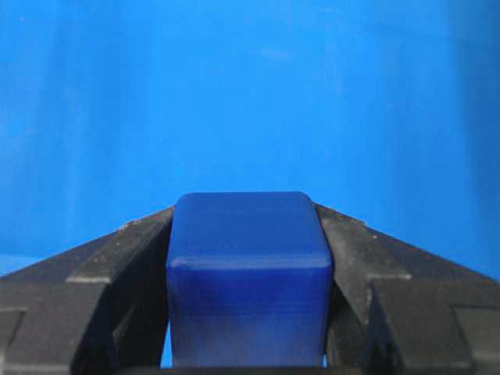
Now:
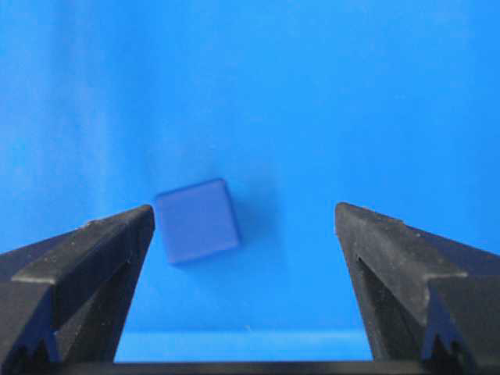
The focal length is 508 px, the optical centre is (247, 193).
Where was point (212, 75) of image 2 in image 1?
[158, 74]
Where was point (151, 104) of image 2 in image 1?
[110, 88]
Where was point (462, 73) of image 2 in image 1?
[334, 95]
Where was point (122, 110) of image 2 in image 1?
[88, 89]
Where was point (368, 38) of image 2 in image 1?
[272, 64]
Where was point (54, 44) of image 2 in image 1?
[40, 36]
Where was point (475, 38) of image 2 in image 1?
[344, 73]
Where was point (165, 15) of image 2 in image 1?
[127, 27]
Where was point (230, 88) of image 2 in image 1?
[170, 84]
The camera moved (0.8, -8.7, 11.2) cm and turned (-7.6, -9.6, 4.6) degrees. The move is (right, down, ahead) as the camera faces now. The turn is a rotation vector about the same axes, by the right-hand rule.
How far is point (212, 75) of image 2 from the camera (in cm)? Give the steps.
Match in image 1: (158, 74)
Lens distortion: small
Without the rotation = (158, 74) rotated by (7.6, 9.6, -4.6) degrees = (230, 7)
Shift in y = 7 − 75 = -68 px
Pixels from centre = 7 − 193 = -186 px
Depth = (focal length × move down − pixels from centre × move ahead) ÷ shift = (508 × (-8.7) − (-186) × 11.2) ÷ (-68) = (-4419.6 − (-2083.2)) ÷ (-68) = -2336.4 ÷ (-68) = 34.4 cm
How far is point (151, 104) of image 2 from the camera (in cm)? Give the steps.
Match in image 1: (110, 88)
Lens distortion: small
Without the rotation = (110, 88) rotated by (7.6, 9.6, -4.6) degrees = (184, 28)
Shift in y = 28 − 104 = -76 px
Pixels from centre = 28 − 193 = -165 px
Depth = (focal length × move down − pixels from centre × move ahead) ÷ shift = (508 × (-8.7) − (-165) × 11.2) ÷ (-76) = (-4419.6 − (-1848)) ÷ (-76) = -2571.6 ÷ (-76) = 33.8 cm
